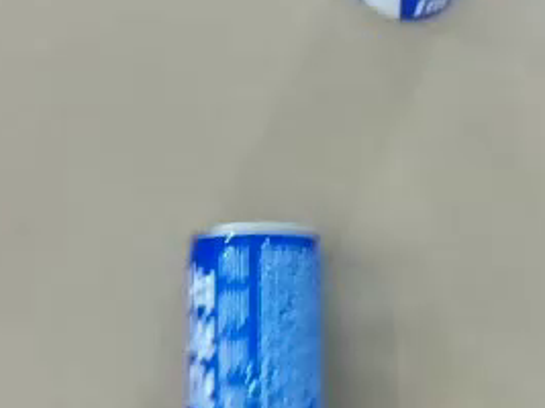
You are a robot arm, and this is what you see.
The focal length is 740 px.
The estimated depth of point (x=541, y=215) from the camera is 32 centimeters.
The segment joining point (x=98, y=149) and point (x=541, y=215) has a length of 20 centimeters.
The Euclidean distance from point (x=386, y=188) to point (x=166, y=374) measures 13 centimeters.
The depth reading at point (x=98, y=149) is 33 centimeters.
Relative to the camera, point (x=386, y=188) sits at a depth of 32 centimeters.
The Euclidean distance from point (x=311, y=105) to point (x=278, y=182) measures 4 centimeters.
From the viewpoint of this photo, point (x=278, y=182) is 32 centimeters away.
